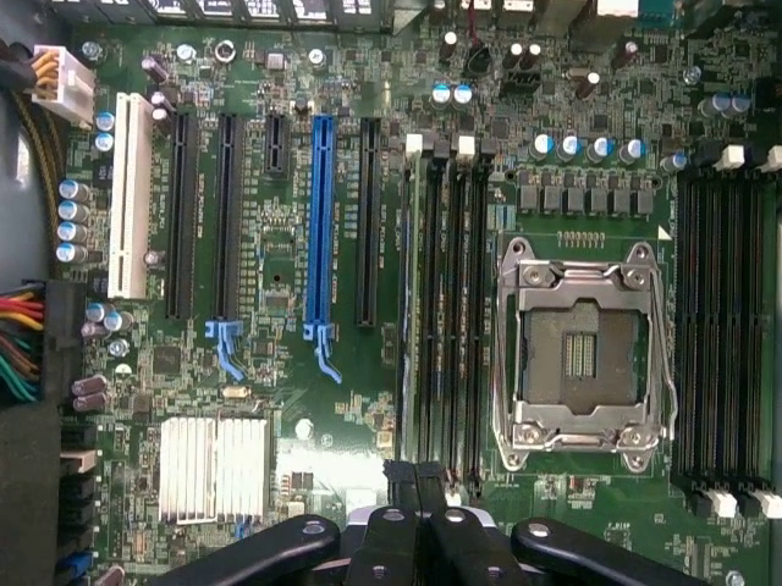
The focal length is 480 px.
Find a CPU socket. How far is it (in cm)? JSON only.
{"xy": [582, 379], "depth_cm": 21.2}
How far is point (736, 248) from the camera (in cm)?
21.5
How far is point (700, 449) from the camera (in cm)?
21.2
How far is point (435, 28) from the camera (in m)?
0.22
